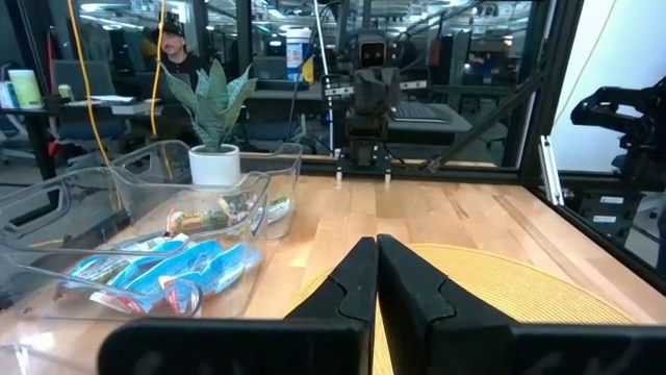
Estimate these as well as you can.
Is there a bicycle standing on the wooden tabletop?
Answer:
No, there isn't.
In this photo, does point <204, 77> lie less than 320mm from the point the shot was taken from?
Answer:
No.
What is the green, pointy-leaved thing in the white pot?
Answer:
It is a potted plant that looks like a succulent.
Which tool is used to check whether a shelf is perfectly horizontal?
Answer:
A spirit level.
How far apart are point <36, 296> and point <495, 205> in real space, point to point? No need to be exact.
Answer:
It's about 680mm.
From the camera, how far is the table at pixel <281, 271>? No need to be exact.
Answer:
Somewhere near 413mm.
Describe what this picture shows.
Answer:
A robot gripper reaches over a wooden table with a round yellow mat, clear bins of wrapped snacks and a potted plant, with an office or workshop behind it.
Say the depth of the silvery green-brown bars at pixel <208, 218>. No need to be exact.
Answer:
491mm, roughly.
